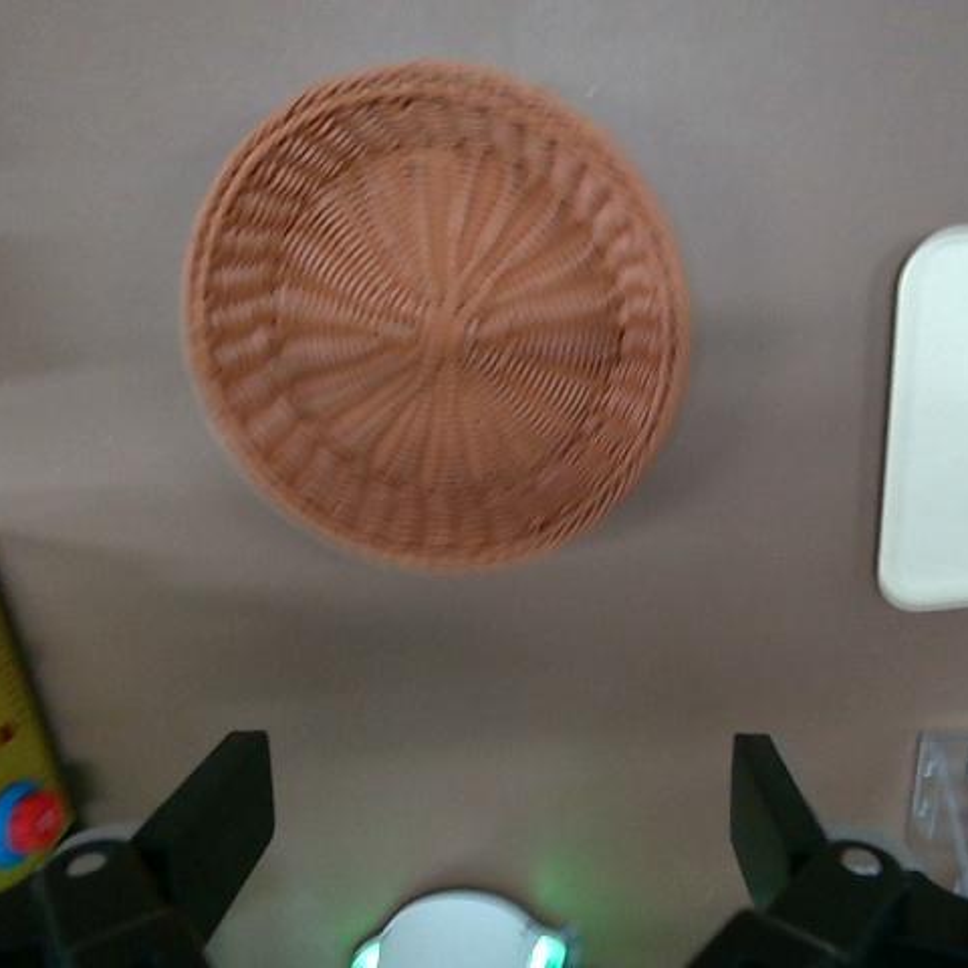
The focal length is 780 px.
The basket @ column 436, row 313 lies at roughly 49.1 cm from the camera.
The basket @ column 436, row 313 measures 28.7 cm across.
